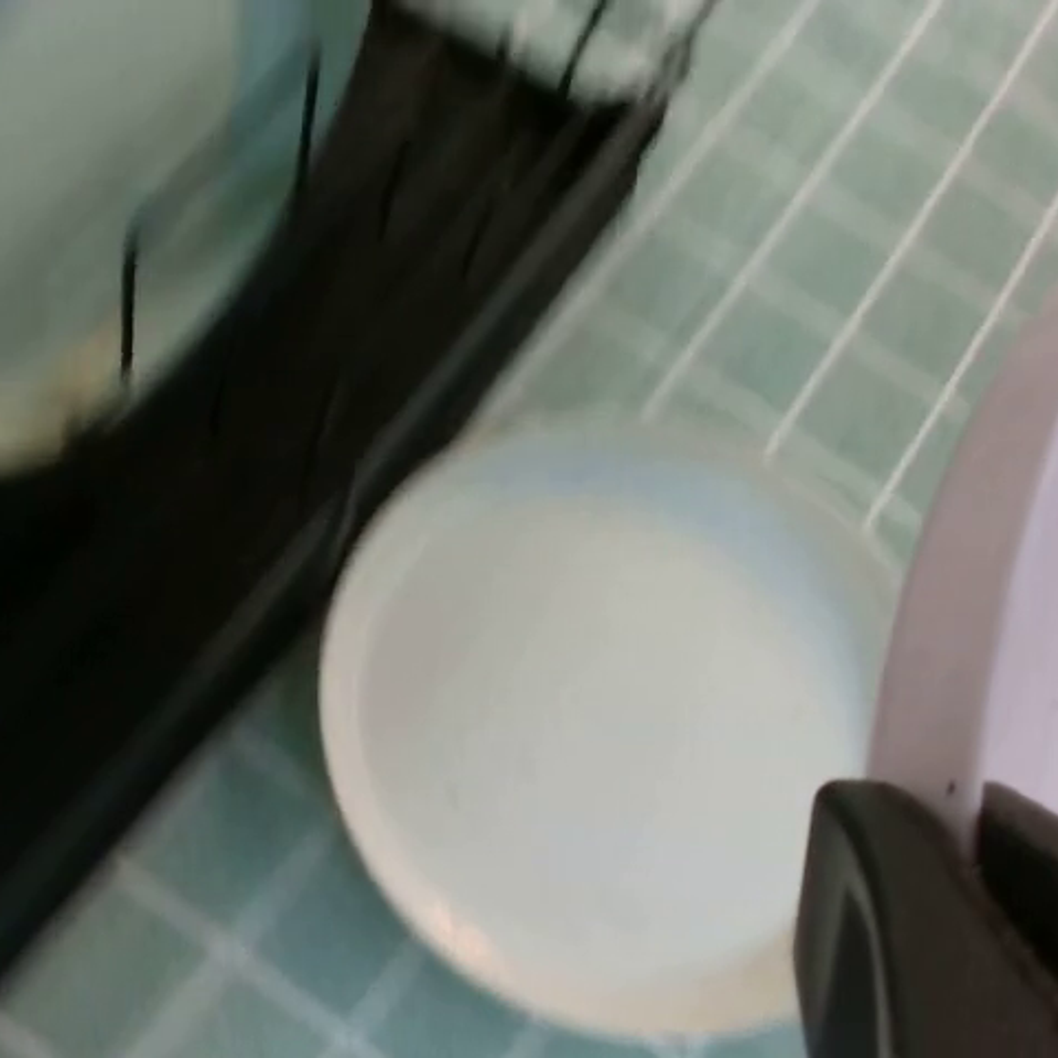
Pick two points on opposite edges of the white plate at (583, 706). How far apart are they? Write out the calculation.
Actual span ≈ 18.4 cm
Opposite edges: (510, 1003), (667, 436)
Span in pixels = sqrt((667 - 510)^2 + (1003 - 436)^2) = 588 px
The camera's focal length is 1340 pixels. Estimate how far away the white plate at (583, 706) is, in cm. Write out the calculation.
Depth = focal length * actual span / span in pixels = 1340 * 18.4 / 588 = 41.9 cm
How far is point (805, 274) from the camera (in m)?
0.50
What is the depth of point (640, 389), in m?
0.47
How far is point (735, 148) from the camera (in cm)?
52.3
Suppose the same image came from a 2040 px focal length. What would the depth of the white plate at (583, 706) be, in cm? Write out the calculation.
Depth = focal length * actual span / span in pixels = 2040 * 18.4 / 588 = 63.8 cm
